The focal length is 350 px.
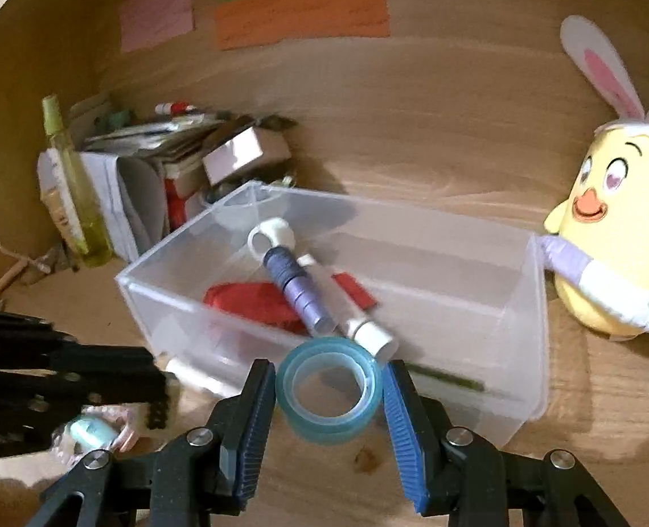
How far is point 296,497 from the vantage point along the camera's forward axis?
0.527 feet

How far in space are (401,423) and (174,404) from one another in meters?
0.128

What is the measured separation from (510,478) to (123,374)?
0.497 feet

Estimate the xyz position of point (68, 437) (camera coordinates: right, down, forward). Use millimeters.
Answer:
(-188, 123, 182)

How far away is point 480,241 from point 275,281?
0.534 feet

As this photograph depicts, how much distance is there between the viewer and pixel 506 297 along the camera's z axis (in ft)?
0.869

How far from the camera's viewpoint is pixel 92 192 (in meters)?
0.343

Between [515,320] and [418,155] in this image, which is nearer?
[515,320]

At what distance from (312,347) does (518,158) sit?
30.5 cm

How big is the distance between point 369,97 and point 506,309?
0.247 m

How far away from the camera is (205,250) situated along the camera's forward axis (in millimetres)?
283

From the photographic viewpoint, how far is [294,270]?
263mm

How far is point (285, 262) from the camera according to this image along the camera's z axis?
0.885ft

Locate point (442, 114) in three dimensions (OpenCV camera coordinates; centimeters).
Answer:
(11.8, -15.2, 32.0)

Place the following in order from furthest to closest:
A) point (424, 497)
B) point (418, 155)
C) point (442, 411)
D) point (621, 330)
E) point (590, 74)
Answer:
point (418, 155), point (590, 74), point (621, 330), point (442, 411), point (424, 497)

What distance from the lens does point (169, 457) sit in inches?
2.58

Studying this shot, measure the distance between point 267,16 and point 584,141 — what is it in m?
0.359

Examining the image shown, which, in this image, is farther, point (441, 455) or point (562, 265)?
point (562, 265)

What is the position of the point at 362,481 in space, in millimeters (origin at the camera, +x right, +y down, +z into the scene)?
(21, 119, 167)

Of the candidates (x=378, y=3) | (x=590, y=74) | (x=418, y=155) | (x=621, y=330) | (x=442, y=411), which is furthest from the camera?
(x=418, y=155)

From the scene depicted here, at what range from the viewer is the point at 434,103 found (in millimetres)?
316

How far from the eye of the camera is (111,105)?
44.3cm
